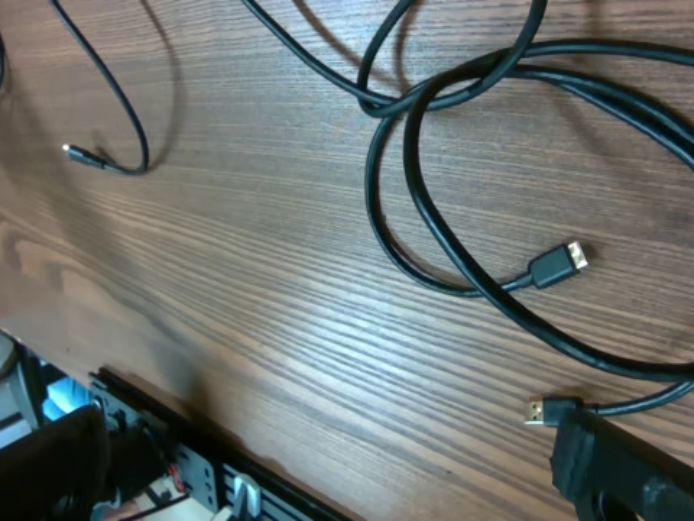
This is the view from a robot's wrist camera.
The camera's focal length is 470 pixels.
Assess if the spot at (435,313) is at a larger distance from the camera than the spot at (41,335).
No
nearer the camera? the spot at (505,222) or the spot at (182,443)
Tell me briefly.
Looks like the spot at (505,222).
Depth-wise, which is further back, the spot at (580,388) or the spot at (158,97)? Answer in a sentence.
The spot at (158,97) is further away.
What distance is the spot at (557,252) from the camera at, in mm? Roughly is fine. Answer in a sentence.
The spot at (557,252) sits about 220 mm away.
